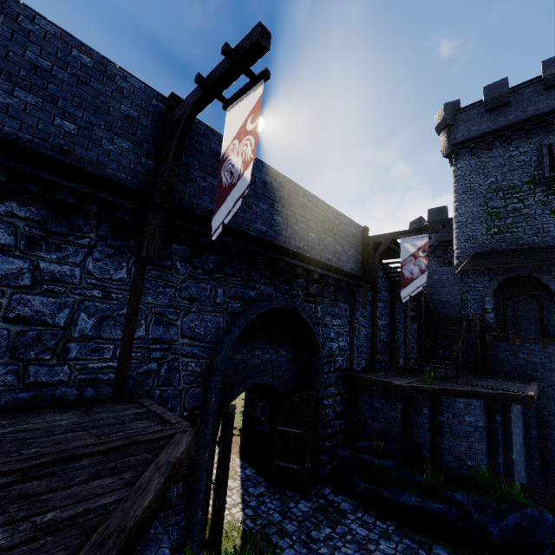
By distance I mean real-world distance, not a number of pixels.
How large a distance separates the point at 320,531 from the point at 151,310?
800 centimetres

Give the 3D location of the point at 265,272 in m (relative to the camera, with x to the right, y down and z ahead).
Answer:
(-0.40, -0.16, 9.40)

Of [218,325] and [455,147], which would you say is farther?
[455,147]

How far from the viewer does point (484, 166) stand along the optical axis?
64.0 ft

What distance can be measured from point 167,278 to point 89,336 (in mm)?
2052

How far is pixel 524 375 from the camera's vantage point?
1608 cm

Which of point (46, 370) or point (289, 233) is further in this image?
point (289, 233)

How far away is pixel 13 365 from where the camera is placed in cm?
484

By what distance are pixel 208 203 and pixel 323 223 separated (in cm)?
529

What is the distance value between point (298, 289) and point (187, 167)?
5.72 m

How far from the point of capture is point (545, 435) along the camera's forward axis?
1508 cm

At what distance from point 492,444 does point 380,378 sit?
4.62 m

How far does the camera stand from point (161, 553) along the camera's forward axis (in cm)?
249

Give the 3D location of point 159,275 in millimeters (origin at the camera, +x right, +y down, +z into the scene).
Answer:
(-2885, -53, 6812)

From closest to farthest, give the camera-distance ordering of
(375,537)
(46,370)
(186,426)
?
(186,426), (46,370), (375,537)

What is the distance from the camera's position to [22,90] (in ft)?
15.7

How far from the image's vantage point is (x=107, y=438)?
3.97 metres

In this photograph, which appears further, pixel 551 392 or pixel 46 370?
pixel 551 392

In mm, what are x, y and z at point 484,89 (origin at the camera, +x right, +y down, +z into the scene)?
(14592, -13246, 19578)

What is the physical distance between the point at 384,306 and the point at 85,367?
47.4 feet

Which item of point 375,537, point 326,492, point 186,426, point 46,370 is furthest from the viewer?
point 326,492

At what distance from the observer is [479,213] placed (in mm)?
19172

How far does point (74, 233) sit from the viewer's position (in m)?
5.59
